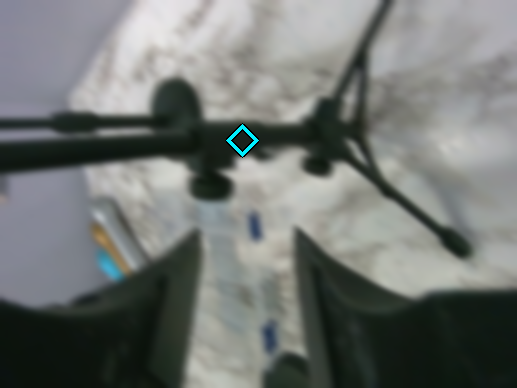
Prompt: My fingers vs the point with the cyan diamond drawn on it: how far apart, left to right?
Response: left 2mm

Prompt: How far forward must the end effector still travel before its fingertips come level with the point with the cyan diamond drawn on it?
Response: 35mm

